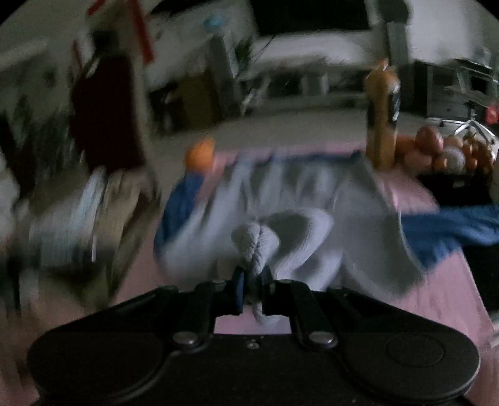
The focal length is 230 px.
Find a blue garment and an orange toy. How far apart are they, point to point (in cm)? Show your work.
Blue garment: pixel (433, 236), depth ≈ 32.5 cm
Orange toy: pixel (198, 160), depth ≈ 65.3 cm
Difference across the image ≈ 52.4 cm
Depth difference = 65.3 − 32.5 = 32.8 cm
Straight-line distance = √(difference across the image² + depth difference²) = √(52.4² + 32.8²) = 61.8 cm
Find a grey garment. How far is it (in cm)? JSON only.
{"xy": [364, 244], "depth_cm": 36.4}
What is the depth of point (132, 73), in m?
0.487
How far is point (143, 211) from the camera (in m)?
0.585
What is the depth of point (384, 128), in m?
0.462
